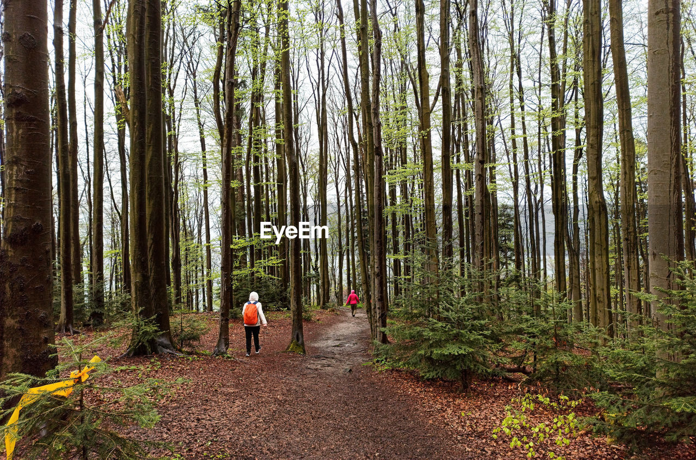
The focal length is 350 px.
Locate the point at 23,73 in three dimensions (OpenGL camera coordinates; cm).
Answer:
(-267, 129, -288)

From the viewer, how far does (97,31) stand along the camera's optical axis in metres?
9.18

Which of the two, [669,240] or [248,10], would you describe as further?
[248,10]

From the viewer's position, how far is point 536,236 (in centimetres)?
1853

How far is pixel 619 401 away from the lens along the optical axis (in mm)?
3510

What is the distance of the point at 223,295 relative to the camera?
27.6ft

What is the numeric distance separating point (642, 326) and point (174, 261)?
18.6 meters

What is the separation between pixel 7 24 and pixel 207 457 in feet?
14.5

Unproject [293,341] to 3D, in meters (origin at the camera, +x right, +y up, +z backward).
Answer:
(-1.55, -3.20, -10.02)

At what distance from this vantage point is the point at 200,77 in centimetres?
1708

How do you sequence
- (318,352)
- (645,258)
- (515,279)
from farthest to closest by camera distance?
(645,258) > (318,352) > (515,279)

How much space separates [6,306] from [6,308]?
2 centimetres

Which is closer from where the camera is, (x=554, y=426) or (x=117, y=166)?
(x=554, y=426)

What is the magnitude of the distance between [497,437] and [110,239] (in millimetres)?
38484

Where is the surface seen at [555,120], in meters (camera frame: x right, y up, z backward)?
(7.69, 4.06, -12.99)

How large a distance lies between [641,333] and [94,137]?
47.4ft

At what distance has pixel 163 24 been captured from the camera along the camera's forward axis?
559 inches

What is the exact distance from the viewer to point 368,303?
40.2 ft

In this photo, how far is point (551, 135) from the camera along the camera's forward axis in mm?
14156

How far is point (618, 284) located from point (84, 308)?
77.1ft

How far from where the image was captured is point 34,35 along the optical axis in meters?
2.93

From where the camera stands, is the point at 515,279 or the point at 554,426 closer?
the point at 554,426

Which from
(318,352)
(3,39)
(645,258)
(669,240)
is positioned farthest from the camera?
(645,258)
